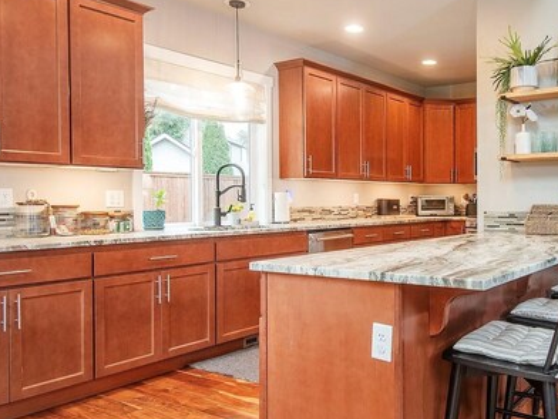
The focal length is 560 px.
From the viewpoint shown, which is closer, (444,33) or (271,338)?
(271,338)

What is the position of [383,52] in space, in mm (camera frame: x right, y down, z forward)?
(1083, -1613, 5732)

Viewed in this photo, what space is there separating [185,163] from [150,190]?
52 centimetres

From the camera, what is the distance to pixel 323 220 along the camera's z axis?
5.69 metres

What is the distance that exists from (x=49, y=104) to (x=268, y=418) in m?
2.21

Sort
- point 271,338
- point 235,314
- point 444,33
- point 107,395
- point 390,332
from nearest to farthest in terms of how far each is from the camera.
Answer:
point 390,332
point 271,338
point 107,395
point 235,314
point 444,33

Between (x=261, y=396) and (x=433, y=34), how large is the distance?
13.3 feet

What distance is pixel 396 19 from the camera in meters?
4.69

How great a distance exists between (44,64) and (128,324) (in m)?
1.52

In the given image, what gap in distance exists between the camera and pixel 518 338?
1841 millimetres

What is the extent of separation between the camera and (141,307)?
3434 millimetres

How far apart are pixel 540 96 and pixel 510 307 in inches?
60.7

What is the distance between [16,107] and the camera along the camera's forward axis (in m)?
3.19

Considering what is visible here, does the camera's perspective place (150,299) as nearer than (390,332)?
No

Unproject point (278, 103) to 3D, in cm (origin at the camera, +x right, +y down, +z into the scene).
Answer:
(1, -97, 523)

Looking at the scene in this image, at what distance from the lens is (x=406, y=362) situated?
5.61ft

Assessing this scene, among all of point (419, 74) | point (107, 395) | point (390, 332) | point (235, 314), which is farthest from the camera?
point (419, 74)

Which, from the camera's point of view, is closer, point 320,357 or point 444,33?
point 320,357

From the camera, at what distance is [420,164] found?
6.73 metres

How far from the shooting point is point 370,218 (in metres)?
6.02

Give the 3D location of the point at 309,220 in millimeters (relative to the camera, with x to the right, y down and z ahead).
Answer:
(312, 109, 5540)

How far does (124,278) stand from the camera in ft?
11.0

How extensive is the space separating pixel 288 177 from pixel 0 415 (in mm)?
2991
